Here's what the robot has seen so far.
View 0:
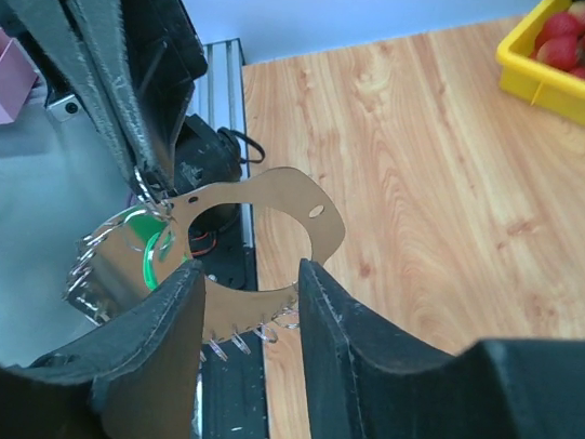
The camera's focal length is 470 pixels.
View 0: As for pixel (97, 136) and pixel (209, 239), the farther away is pixel (97, 136).
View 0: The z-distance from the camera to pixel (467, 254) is 19.7 in.
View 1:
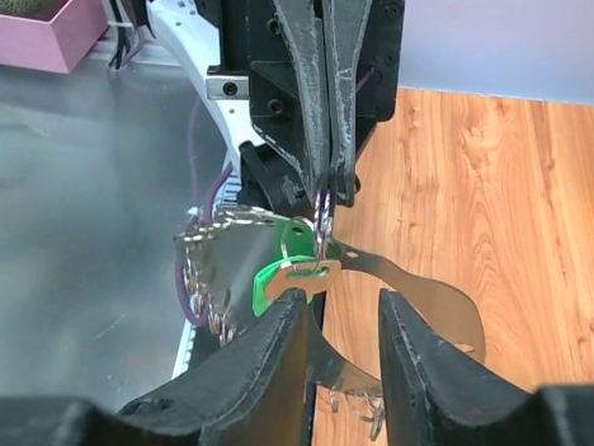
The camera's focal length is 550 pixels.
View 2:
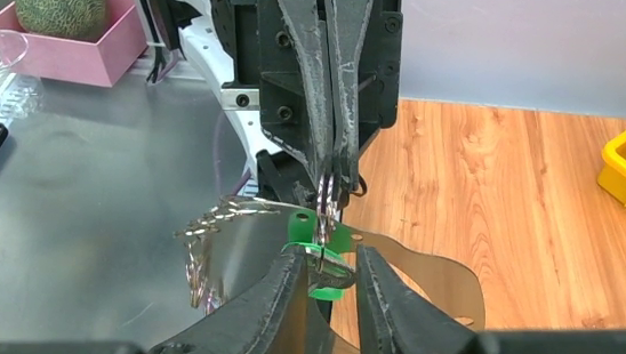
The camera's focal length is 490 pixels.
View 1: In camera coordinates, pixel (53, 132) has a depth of 26.6 in.
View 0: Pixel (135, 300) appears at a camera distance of 6.6 in.
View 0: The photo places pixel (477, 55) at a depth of 25.0 in.
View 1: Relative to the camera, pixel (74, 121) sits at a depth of 27.0 in.
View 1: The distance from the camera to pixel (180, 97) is 27.8 in.
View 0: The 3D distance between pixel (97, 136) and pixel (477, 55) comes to 20.9 in.
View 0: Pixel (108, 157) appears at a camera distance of 24.2 in.
